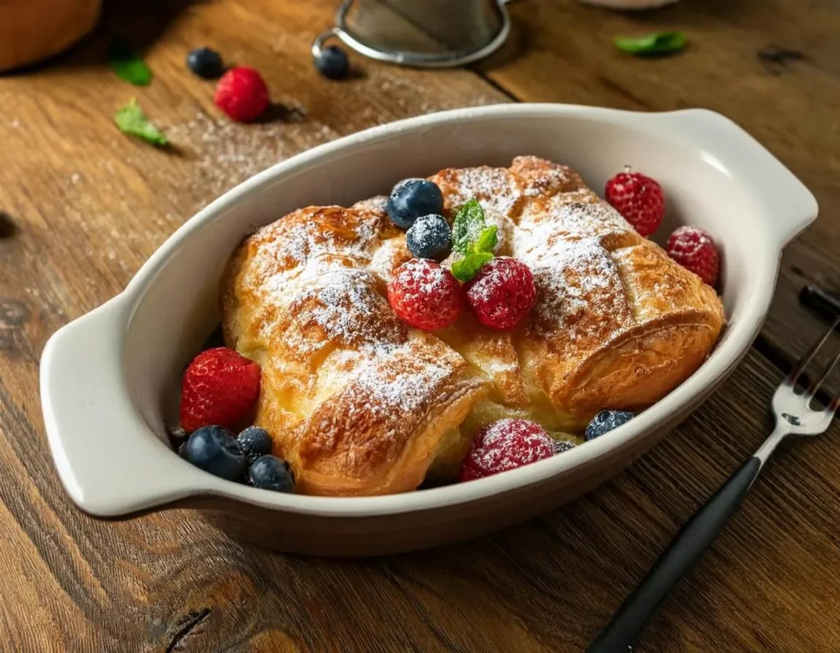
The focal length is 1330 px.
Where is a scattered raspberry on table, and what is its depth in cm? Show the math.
Position in the image: (242, 94)
Edges: (230, 70), (254, 119)
Apparent size = sqrt((254 - 230)**2 + (119 - 70)**2) = 55 px
Physical size ~ 2.1 cm
Distance = focal length * physical size / apparent size = 1330 * 2.1 / 55 = 50.8 cm
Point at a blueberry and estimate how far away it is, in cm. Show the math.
Position in the image: (215, 452)
Edges: (187, 439), (244, 468)
Apparent size = sqrt((244 - 187)**2 + (468 - 439)**2) = 64 px
Physical size ~ 1.6 cm
Distance = focal length * physical size / apparent size = 1330 * 1.6 / 64 = 33.2 cm
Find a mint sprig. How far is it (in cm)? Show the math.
Position in the image: (472, 240)
Edges: (468, 280), (475, 199)
Apparent size = sqrt((475 - 468)**2 + (280 - 199)**2) = 81 px
Physical size ~ 2.3 cm
Distance = focal length * physical size / apparent size = 1330 * 2.3 / 81 = 37.8 cm
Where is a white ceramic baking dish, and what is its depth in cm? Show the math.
Position in the image: (182, 310)
Edges: (53, 445), (794, 180)
Apparent size = sqrt((794 - 53)**2 + (445 - 180)**2) = 787 px
Physical size ~ 21.8 cm
Distance = focal length * physical size / apparent size = 1330 * 21.8 / 787 = 36.8 cm
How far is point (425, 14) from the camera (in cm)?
54.2
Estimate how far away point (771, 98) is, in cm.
53.4
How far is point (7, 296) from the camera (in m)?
0.431
